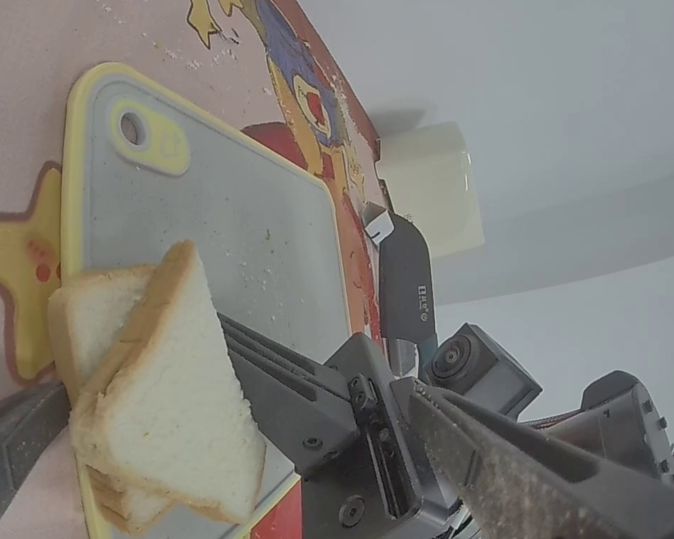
The vector from the surface at 305,11 to the surface at 547,339 has a length of 137.6 centimeters.
The vector from the surface at 153,127 to the surface at 325,420 has a length of 13.2 centimeters.
The vector from the surface at 101,198 to the surface at 407,323 has a length of 40.2 centimeters.
Of the surface at 325,420 and the surface at 32,138, the more remote from the camera is the surface at 325,420.
Looking through the camera, the surface at 101,198 is about 10.2 centimeters away.
